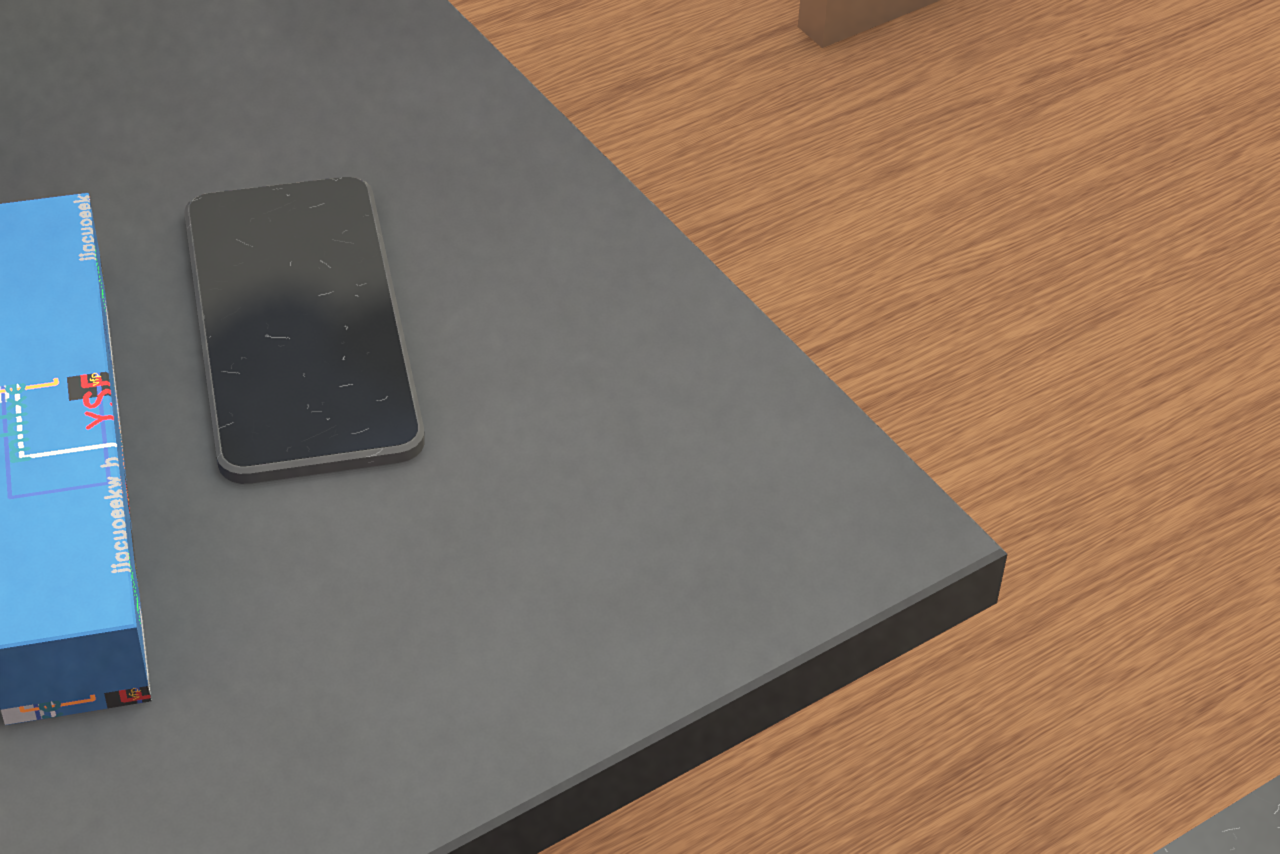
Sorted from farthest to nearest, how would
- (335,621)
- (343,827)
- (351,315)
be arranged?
1. (351,315)
2. (335,621)
3. (343,827)

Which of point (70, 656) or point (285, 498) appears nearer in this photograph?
point (70, 656)

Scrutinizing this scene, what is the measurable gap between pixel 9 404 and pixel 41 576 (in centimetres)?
7.6

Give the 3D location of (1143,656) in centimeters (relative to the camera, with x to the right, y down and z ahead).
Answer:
(37.0, 16.9, 174.1)

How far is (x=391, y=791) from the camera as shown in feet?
2.351

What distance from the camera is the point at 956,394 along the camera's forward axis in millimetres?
1924

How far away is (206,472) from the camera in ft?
2.640

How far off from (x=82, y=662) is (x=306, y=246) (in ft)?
0.701

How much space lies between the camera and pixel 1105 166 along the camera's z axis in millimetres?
2129

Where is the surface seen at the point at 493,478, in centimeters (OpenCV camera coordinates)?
(-5.0, 1.8, 80.6)

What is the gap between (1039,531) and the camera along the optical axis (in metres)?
1.824

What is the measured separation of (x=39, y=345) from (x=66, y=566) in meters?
0.099

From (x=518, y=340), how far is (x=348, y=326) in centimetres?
6.1

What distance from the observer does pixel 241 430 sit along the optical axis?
0.807 metres

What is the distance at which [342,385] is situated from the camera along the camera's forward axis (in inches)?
32.42

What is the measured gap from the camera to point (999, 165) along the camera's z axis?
2.126 m

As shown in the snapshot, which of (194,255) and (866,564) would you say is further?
(194,255)
